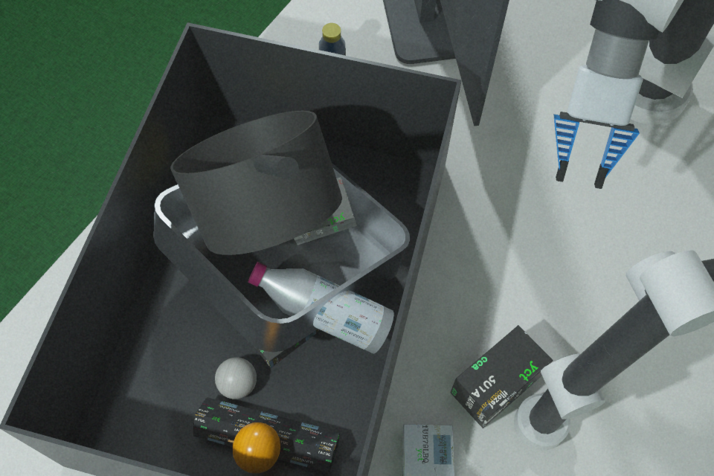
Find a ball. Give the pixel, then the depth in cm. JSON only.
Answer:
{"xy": [236, 378], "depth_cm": 107.0}

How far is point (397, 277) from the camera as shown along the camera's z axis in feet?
3.929

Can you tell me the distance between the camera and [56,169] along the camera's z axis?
2.206 m

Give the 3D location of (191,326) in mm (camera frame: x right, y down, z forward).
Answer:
(-242, 129, 1162)

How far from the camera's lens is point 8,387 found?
44.21 inches

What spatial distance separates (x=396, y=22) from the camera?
1413mm

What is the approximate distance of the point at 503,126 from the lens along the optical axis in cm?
132.5

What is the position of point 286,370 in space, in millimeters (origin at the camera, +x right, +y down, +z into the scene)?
(-100, 189, 1132)

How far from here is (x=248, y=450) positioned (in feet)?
3.214

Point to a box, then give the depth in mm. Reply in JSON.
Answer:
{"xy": [500, 375], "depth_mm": 1061}

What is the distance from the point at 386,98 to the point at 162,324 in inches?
18.32

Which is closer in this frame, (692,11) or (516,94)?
(692,11)

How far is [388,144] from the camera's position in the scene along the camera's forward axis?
1272 millimetres

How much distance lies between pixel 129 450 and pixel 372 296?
0.401 metres

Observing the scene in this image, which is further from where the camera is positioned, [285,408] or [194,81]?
[194,81]

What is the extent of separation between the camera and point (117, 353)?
3.749 feet

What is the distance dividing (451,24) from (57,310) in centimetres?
75.1

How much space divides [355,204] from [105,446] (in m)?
0.488

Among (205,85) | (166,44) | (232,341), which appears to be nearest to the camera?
(232,341)
